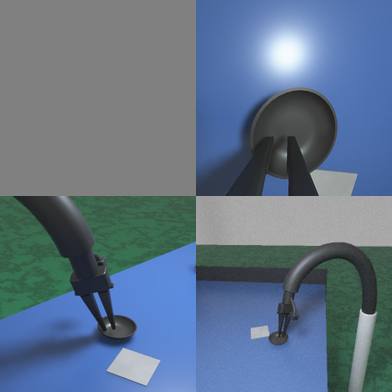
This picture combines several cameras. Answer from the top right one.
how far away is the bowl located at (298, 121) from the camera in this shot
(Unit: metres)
0.150 metres

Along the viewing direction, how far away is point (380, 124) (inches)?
8.1 inches

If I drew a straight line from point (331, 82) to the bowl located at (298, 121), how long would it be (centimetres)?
6.5 centimetres

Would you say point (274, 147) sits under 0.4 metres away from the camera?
yes

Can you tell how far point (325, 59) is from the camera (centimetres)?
15.9 centimetres

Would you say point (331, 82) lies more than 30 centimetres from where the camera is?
no

